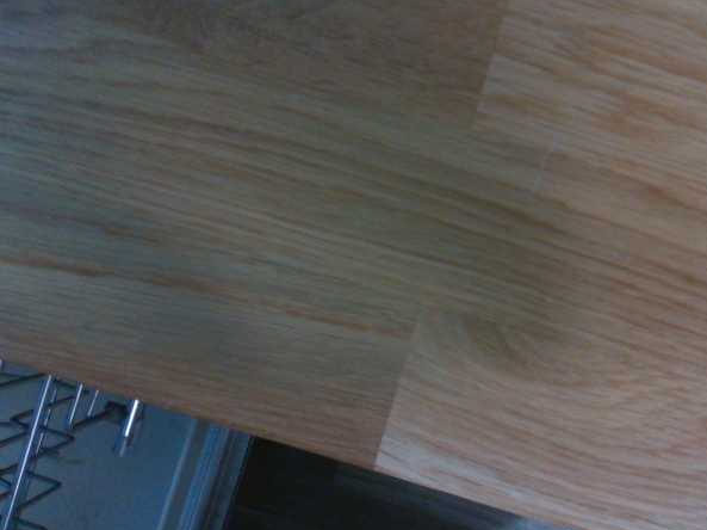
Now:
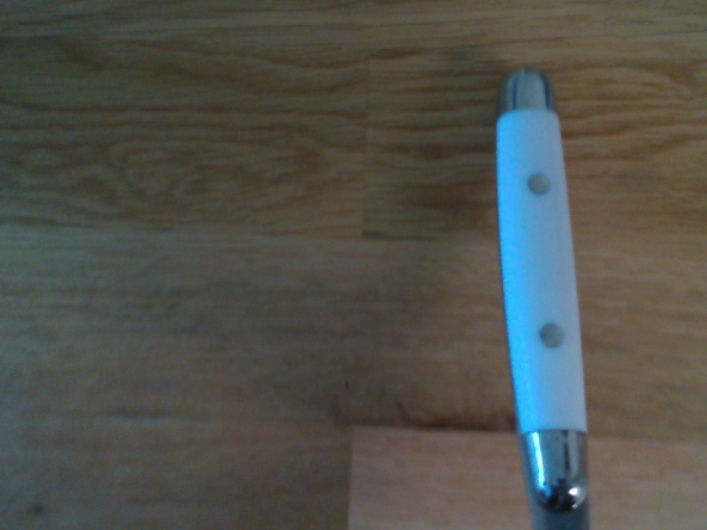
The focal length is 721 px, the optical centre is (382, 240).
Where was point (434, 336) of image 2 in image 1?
out of view
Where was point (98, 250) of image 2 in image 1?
out of view
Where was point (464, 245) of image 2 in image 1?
out of view
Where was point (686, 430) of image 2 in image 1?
out of view
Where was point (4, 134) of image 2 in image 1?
out of view
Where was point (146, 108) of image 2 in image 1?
out of view
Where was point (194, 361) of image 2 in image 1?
out of view
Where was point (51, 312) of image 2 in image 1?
out of view
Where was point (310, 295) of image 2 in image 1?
out of view
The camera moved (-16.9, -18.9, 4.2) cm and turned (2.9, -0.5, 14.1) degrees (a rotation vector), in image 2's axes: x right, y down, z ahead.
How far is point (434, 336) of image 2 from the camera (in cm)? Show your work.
Same point in image 1: out of view, so can't triangulate
Depth ~ 17.9 cm
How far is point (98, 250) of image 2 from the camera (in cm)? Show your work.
Same point in image 1: out of view, so can't triangulate
Depth ~ 18.2 cm
